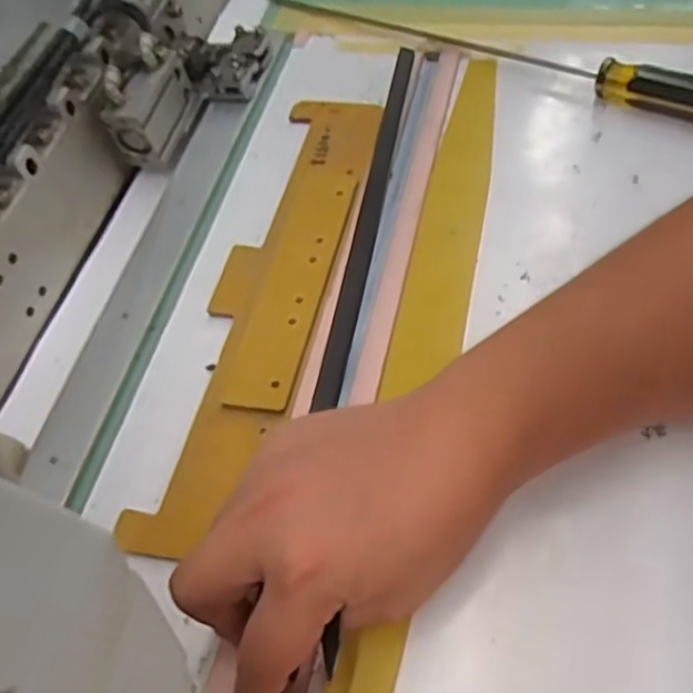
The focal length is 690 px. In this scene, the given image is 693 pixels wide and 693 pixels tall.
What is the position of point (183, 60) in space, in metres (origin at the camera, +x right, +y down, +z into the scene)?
(-0.110, -0.199, 0.507)

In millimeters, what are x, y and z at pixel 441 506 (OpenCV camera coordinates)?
(36, 58, 247)

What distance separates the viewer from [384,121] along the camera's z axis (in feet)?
1.599

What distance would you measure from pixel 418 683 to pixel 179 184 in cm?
34.2

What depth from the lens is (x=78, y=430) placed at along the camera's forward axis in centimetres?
37.6

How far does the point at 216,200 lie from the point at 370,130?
0.380ft

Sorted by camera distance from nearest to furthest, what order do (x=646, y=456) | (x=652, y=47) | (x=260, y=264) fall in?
(x=646, y=456) → (x=260, y=264) → (x=652, y=47)

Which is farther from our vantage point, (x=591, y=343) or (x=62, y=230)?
(x=62, y=230)

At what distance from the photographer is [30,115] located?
1.395 ft

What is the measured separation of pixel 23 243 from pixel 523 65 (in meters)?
0.346

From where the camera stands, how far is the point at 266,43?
523 millimetres

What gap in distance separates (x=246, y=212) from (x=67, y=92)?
0.392 ft

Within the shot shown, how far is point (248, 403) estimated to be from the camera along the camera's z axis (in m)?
0.367

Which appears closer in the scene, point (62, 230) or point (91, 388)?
point (91, 388)

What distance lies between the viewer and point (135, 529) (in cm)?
34.3

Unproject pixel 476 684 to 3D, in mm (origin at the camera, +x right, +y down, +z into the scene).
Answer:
(55, 141, 277)

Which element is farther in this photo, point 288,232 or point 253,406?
point 288,232

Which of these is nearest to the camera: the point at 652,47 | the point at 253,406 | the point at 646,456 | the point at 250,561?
the point at 250,561

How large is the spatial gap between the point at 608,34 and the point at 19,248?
1.383 ft

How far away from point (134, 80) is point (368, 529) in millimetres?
353

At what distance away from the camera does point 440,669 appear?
0.281 meters

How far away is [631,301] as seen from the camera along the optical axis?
27.6 cm

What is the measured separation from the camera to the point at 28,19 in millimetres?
640
